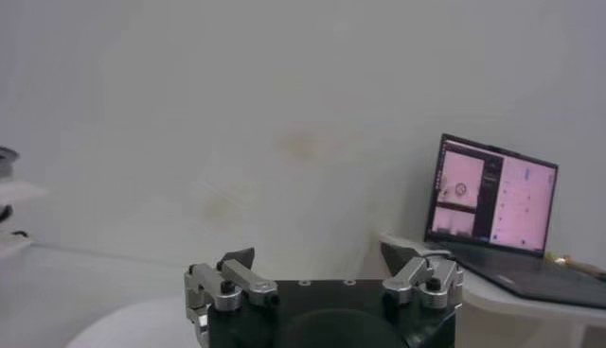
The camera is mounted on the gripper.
**Which of these is closer to the viewer: the spot at (x=547, y=168) or the spot at (x=80, y=143)?**
the spot at (x=80, y=143)

**Which of these is closer to the viewer: the spot at (x=129, y=130) or the spot at (x=361, y=332)?**
the spot at (x=361, y=332)

**Which of these is closer to the viewer: the spot at (x=506, y=132) or the spot at (x=232, y=96)?**
the spot at (x=232, y=96)

**Which of these is closer to the viewer: the spot at (x=106, y=71) or the lit laptop located at (x=493, y=204)?**
the spot at (x=106, y=71)

**Estimate how far the spot at (x=106, y=71) lies from the lit laptop located at (x=493, y=204) in the physical scene. Report lengths in millimeters.**
917 mm

**Report the point-to-point distance between the spot at (x=129, y=130) and the spot at (x=80, y=143). Report lengths in millimeters.**
99 mm

